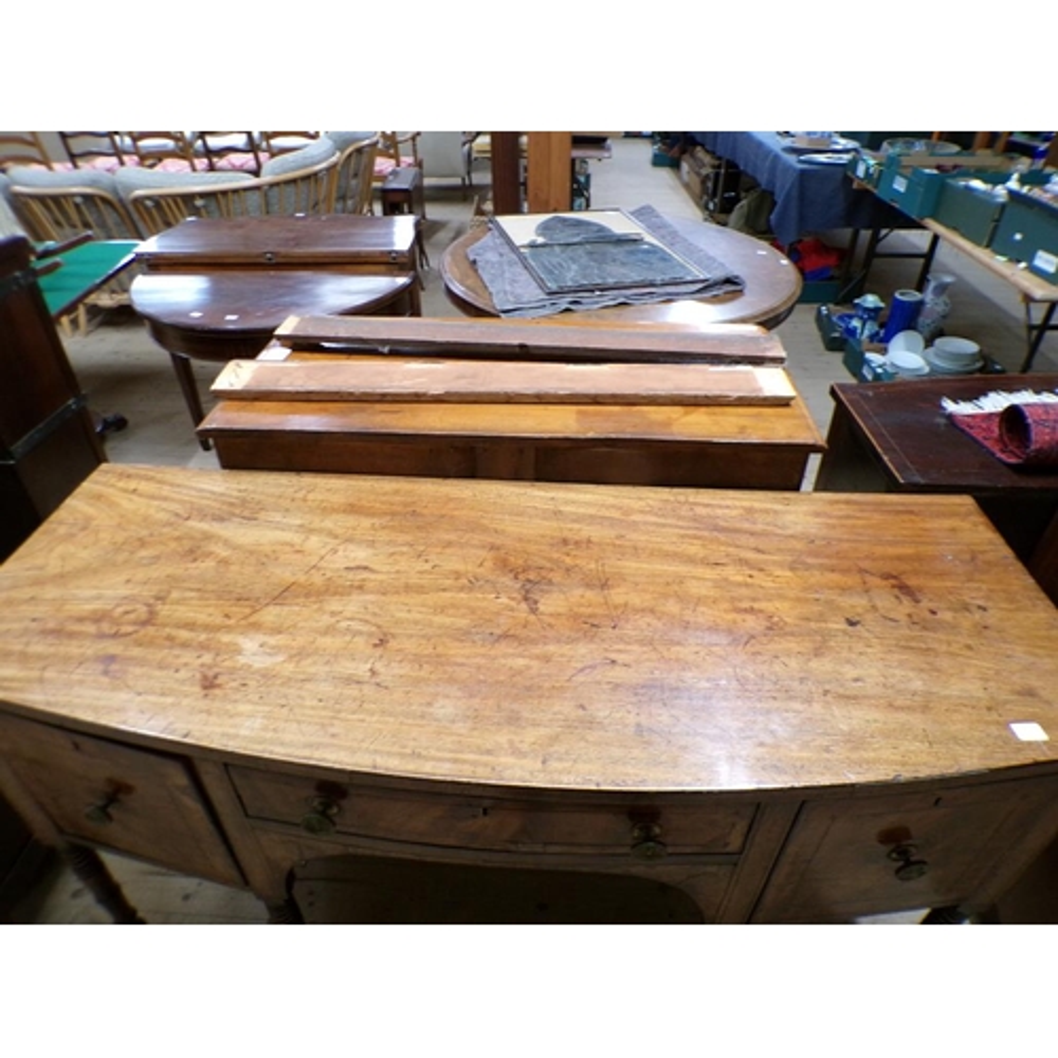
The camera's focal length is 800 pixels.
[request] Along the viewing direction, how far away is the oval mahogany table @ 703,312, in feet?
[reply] 6.7 ft
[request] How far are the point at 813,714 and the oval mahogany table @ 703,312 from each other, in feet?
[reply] 3.9 ft
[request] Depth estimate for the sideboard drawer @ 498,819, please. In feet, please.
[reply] 4.0 ft
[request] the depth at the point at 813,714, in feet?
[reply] 3.8 ft
